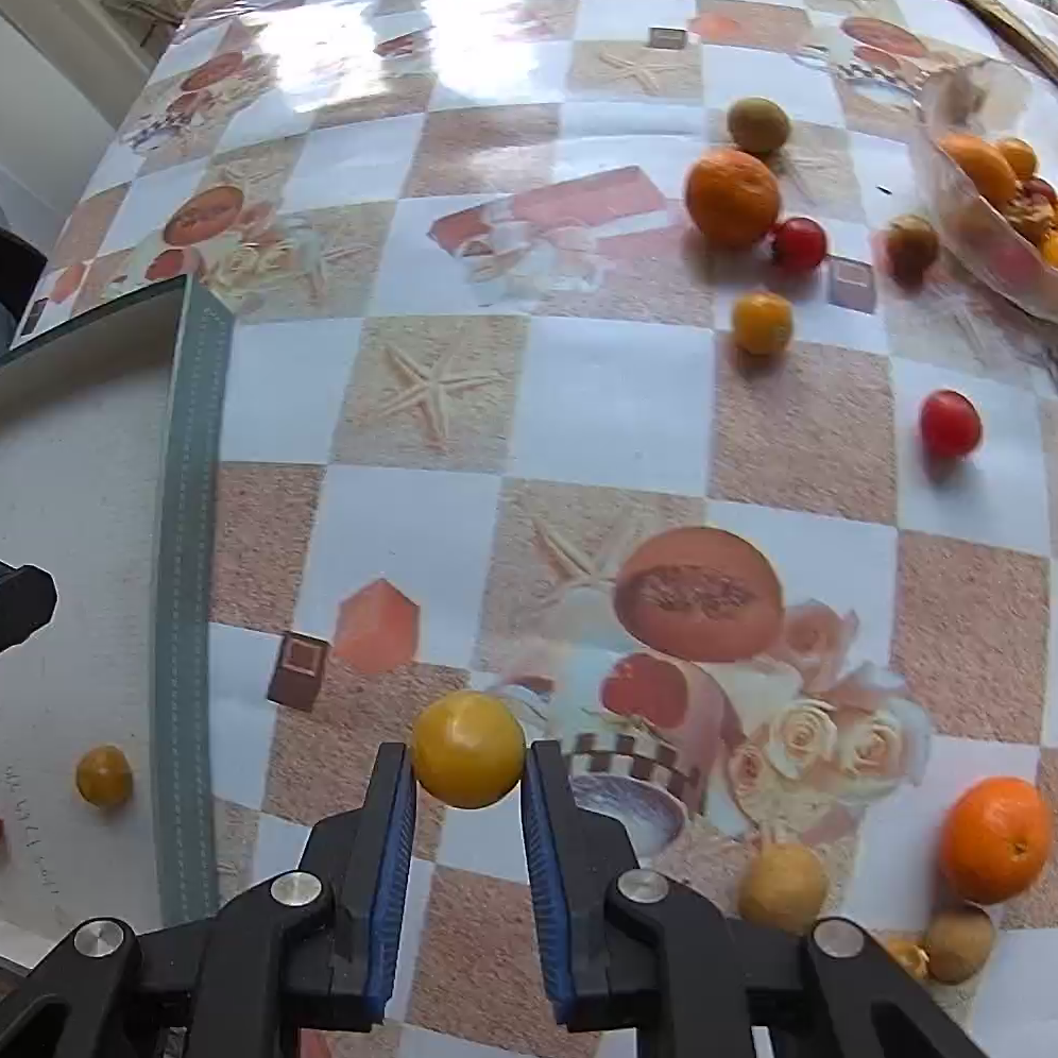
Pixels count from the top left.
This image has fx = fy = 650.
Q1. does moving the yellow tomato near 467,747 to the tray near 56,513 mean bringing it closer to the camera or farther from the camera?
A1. Farther

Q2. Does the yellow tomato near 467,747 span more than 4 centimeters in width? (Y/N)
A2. N

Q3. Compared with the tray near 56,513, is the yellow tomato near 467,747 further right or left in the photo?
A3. Right

